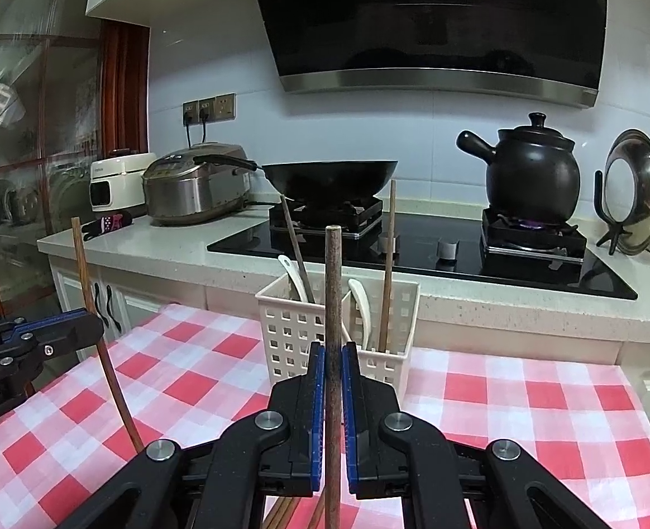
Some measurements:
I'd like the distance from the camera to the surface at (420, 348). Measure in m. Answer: 0.488 metres.
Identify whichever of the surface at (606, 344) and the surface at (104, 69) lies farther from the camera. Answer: The surface at (104, 69).
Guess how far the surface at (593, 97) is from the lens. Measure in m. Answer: 0.622 metres.
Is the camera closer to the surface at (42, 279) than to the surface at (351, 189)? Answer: No.
